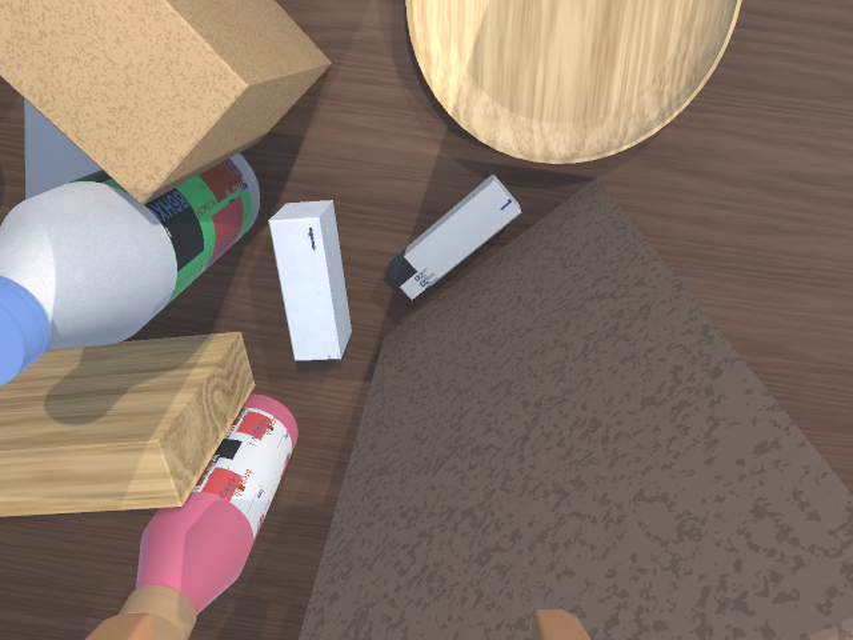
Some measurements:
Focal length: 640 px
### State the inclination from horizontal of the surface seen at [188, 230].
about 90 deg

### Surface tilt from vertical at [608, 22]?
about 90 deg

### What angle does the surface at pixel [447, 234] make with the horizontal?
about 1 deg

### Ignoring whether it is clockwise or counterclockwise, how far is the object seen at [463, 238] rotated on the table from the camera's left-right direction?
about 42 deg

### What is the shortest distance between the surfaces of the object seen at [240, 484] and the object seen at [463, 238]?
about 11.1 centimeters

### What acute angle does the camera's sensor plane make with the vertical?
about 65 deg

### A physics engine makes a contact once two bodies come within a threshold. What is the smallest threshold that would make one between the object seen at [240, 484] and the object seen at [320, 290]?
about 5.1 centimeters

